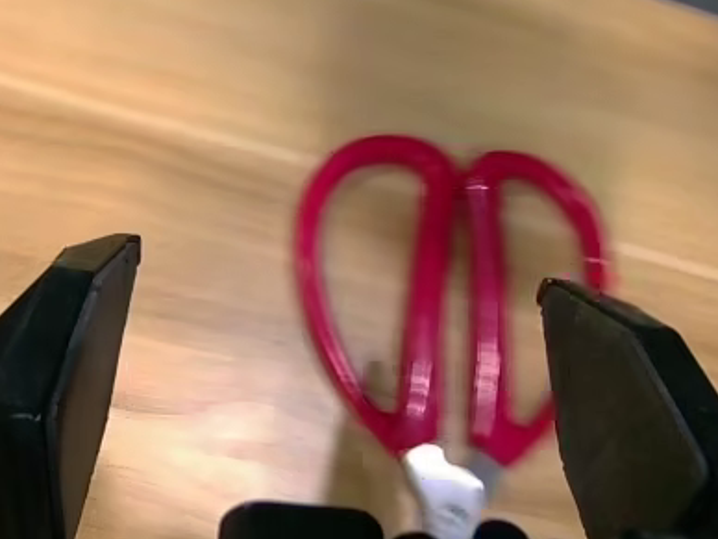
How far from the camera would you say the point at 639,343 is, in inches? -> 3.9 in
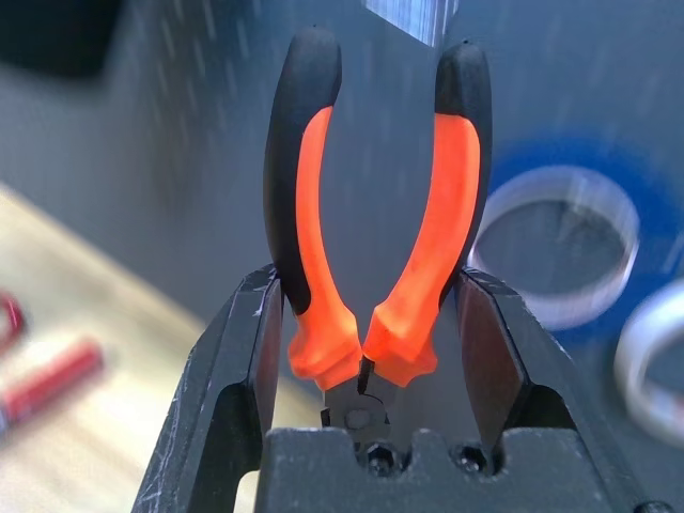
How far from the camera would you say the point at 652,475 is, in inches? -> 10.2 in
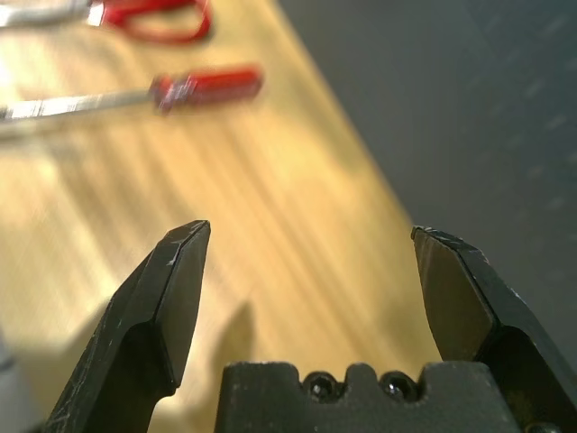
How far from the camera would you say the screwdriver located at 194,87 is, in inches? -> 9.9 in
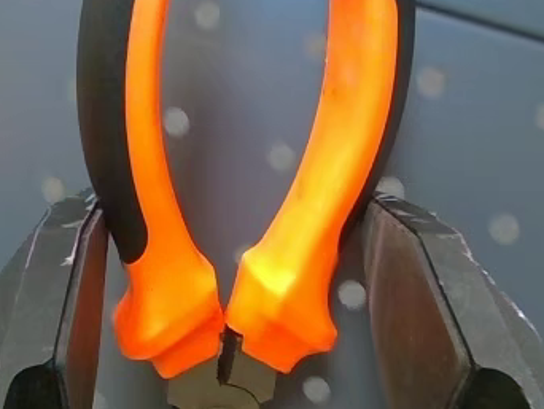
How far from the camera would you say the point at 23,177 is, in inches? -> 6.1 in
